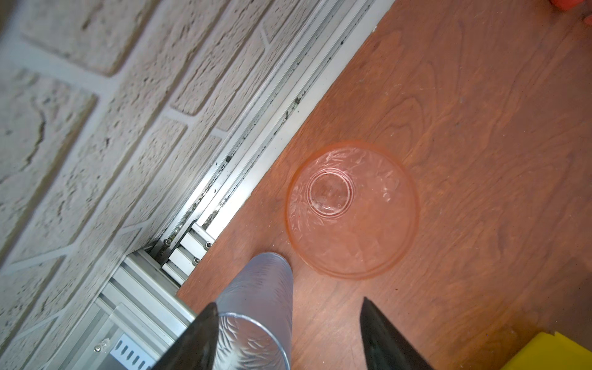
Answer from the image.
From the camera, which is not to the left of the other, the bluish tumbler at x=256, y=317 or the pink tumbler at x=352, y=210?
Answer: the pink tumbler
Quick one: tapping the pink tumbler at x=352, y=210 to move it farther from the bluish tumbler at x=256, y=317. right or left side, as seen in the image?
Answer: left
If the camera focused exactly on the bluish tumbler at x=256, y=317, would the pink tumbler at x=352, y=210 be blurred because it lies in front of the focus or behind the focus?
Answer: behind the focus
Moving your eyes upward from the bottom of the picture, which do you hit first: the pink tumbler at x=352, y=210 or the bluish tumbler at x=256, y=317?
Answer: the bluish tumbler
